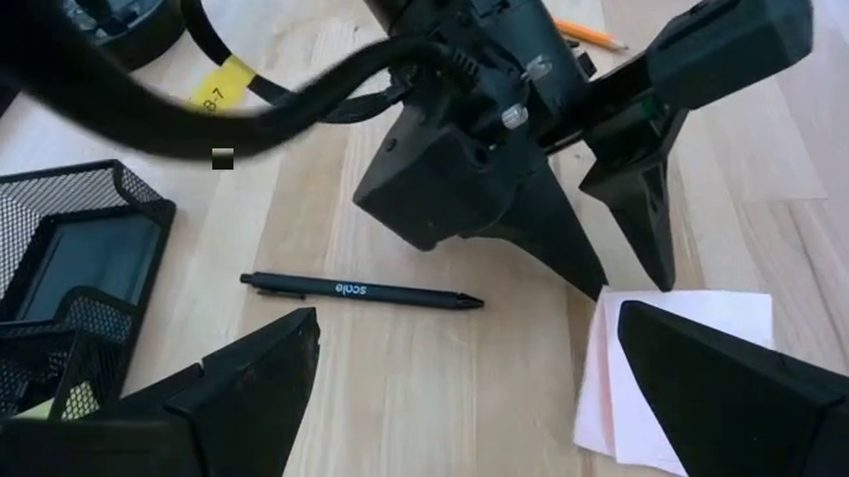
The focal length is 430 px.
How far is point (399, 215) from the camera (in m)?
0.158
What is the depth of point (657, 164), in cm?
17.2
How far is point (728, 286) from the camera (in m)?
0.215
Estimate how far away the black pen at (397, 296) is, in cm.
25.7
